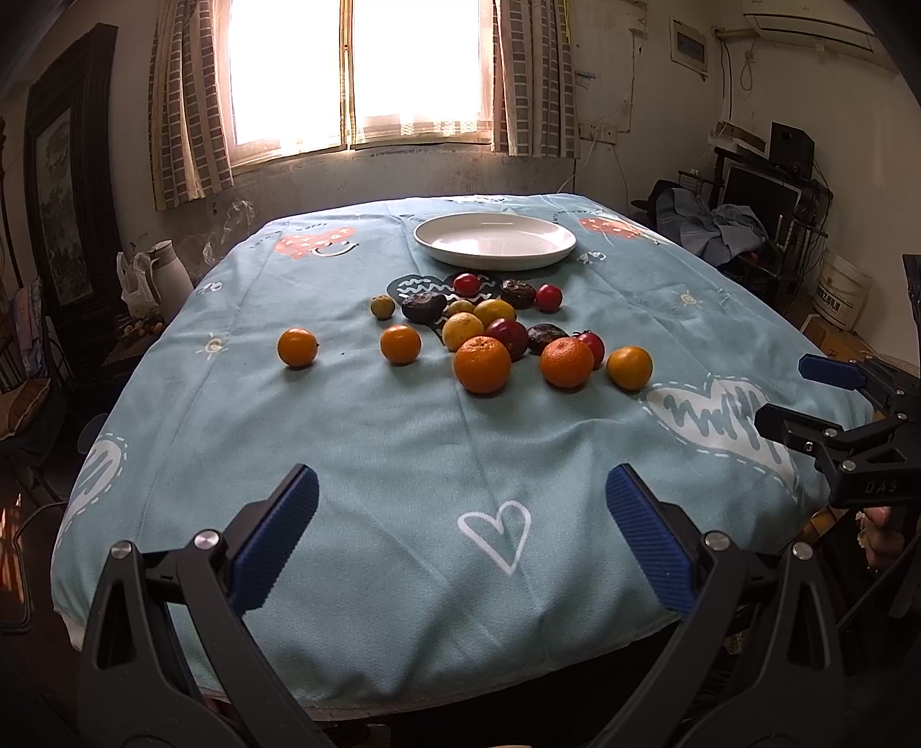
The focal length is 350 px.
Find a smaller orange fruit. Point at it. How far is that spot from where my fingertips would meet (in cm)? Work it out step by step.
Where the fingertips would meet: at (459, 456), depth ~ 13.1 cm
Smaller orange fruit: at (401, 344), depth ~ 30.5 cm
Ahead = object depth - fingertip depth = 30.5 - 13.1 = 17.4 cm
Right of the fingertips ~ -5.1 cm
Down from the fingertips ~ -5.2 cm
Total distance = sqrt(ahead**2 + right**2 + down**2) = sqrt(17.4**2 + (-5.1)**2 + (-5.2)**2) = 18.9 cm
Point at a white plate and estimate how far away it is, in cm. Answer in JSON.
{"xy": [500, 243], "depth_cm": 56.0}
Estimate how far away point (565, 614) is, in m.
0.131
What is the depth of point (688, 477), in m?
0.191
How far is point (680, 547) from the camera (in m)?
0.063
